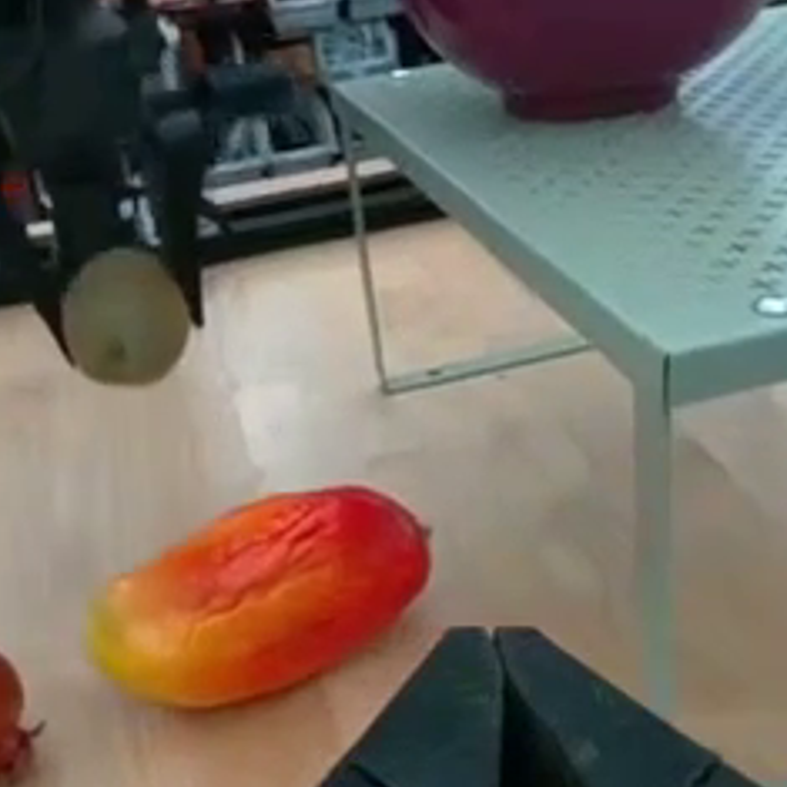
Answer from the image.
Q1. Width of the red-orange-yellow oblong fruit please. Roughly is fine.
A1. 63 mm

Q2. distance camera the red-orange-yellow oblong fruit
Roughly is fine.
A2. 354 mm

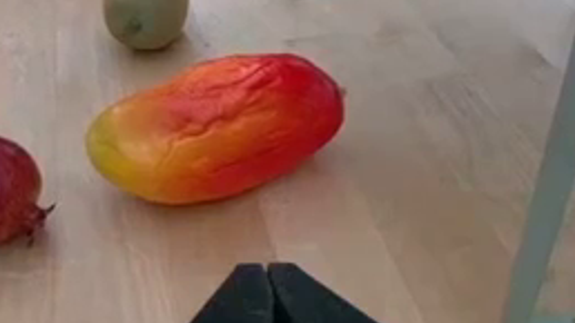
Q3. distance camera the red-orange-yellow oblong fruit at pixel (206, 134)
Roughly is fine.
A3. 314 mm

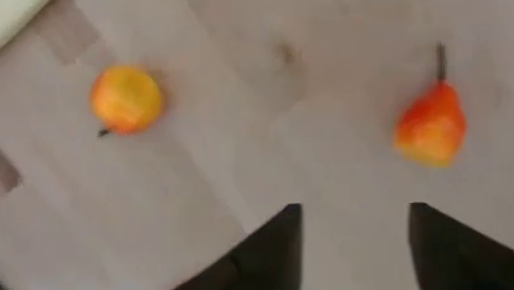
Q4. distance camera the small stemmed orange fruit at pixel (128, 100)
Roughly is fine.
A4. 178 mm

